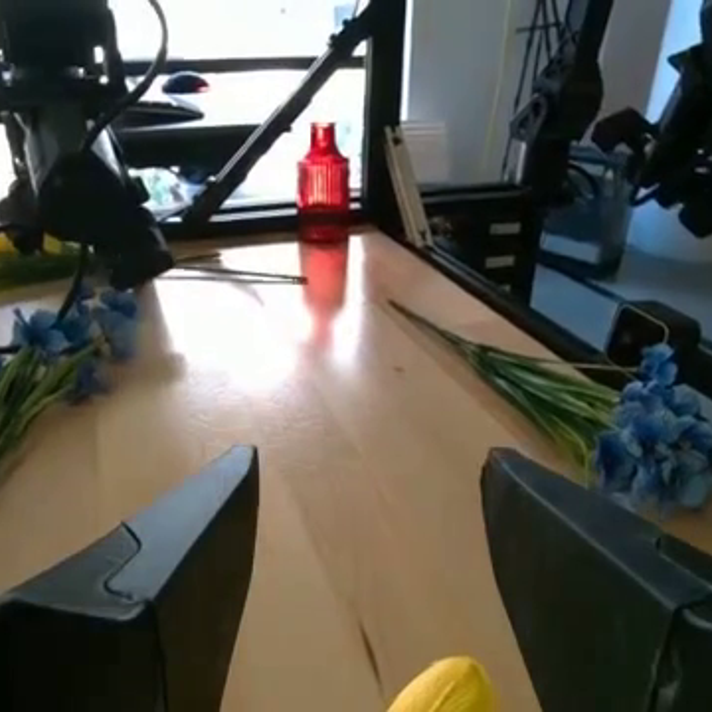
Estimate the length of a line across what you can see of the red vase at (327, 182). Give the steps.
Actual size ≈ 5.6 cm
Opposite edges: (299, 182), (349, 182)
Size in the image = 349 − 299 = 50 px
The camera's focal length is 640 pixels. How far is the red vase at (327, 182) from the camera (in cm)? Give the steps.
Depth = focal length × actual size / size in the image = 640 × 5.6 / 50 = 71.7 cm
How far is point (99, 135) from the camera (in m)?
0.43
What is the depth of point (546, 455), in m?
0.38
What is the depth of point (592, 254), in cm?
317.9
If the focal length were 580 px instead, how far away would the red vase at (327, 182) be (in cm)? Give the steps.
Depth = focal length × actual size / size in the image = 580 × 5.6 / 50 = 65.0 cm
